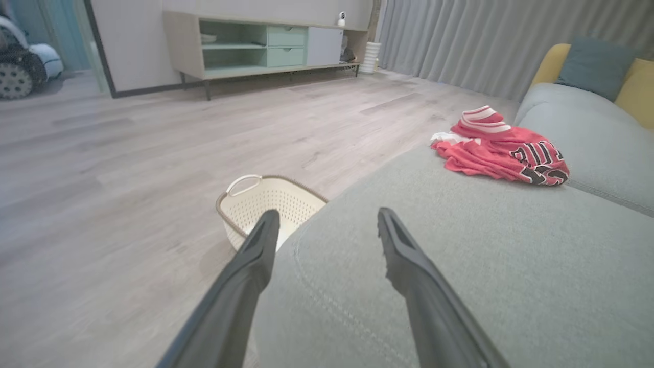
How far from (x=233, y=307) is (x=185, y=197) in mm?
916

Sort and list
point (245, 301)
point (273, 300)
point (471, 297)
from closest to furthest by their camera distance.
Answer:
point (245, 301) < point (471, 297) < point (273, 300)

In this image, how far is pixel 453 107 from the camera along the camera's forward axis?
2.36 meters

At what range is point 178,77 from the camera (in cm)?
181.4

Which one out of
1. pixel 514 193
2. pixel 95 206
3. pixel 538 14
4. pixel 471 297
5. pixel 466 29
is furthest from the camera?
pixel 466 29

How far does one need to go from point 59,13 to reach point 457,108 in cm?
345.6

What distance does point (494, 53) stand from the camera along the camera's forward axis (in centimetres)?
294.8

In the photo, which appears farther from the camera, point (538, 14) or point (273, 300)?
point (538, 14)

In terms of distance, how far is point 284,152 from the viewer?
1.21 meters

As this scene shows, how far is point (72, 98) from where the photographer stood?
1.53m

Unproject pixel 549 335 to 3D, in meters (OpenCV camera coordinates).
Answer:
(0.188, 0.119, 0.202)

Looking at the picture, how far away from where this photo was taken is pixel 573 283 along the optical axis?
0.783 ft

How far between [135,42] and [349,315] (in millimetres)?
2094

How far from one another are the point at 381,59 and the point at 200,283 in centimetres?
411.6

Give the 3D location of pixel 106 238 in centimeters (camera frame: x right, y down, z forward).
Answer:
(-61.6, 12.1, 67.3)

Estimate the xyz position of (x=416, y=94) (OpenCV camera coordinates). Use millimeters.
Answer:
(936, -1052, 2593)

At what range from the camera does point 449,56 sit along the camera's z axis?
3250mm

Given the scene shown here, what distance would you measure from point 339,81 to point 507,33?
2066 mm

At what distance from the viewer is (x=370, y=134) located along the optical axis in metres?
1.52

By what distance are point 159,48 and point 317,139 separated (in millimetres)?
1311

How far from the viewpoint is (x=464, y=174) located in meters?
0.42

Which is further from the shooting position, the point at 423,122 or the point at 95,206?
the point at 423,122

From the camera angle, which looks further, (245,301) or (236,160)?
(236,160)
